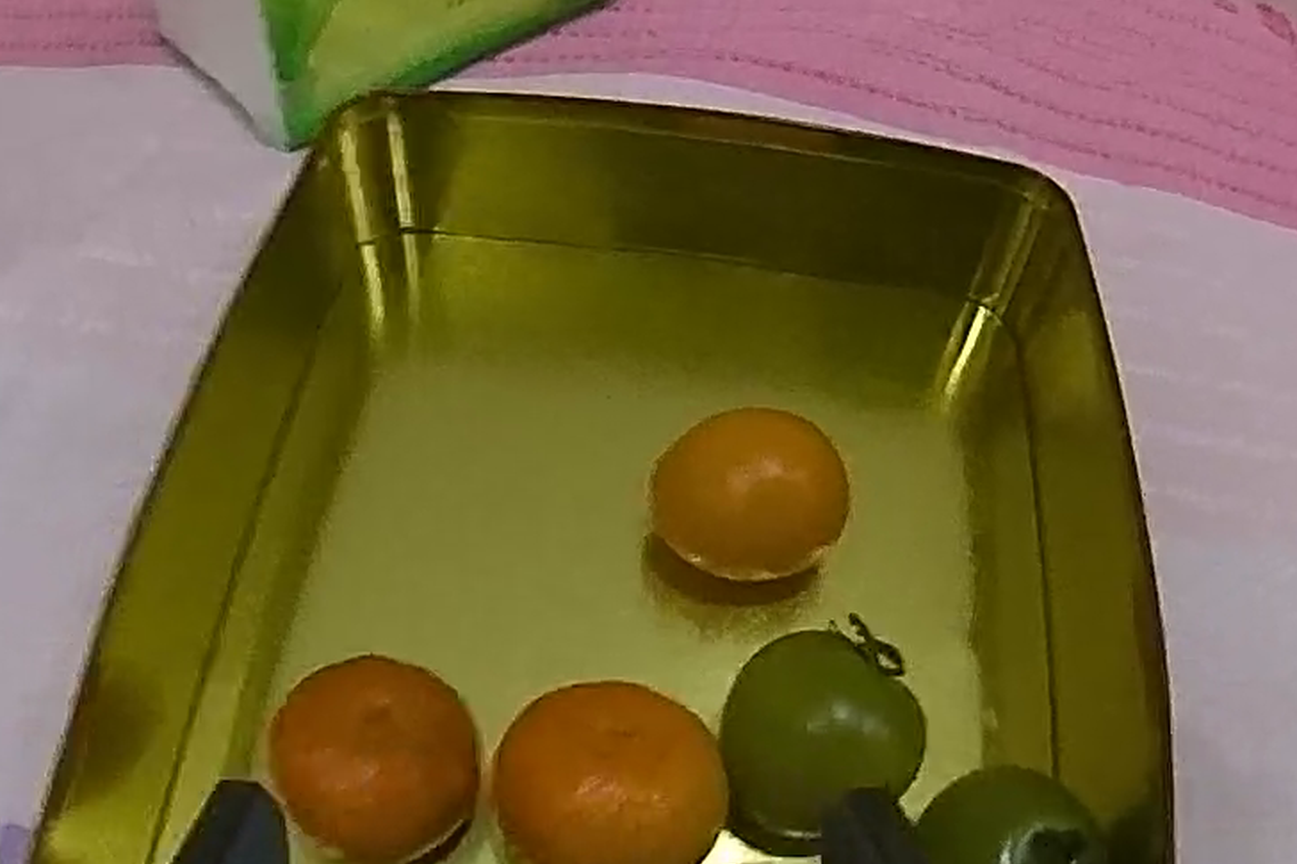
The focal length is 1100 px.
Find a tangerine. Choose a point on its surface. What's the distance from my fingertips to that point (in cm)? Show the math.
Where the fingertips would meet: pixel (544, 795), depth ≈ 13.1 cm
Tangerine: pixel (608, 790), depth ≈ 17.2 cm
Forward = object depth - fingertip depth = 17.2 - 13.1 = 4.1 cm
Right of the fingertips ≈ 1.0 cm
Down from the fingertips ≈ 1.0 cm
Straight-line distance = √(forward² + right² + down²) = √(4.1² + 1.0² + 1.0²) = 4.3 cm
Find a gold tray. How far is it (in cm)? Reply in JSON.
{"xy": [1125, 556], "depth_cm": 17.9}
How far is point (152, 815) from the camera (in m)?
0.192
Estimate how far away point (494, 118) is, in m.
0.248
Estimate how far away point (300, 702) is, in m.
0.184
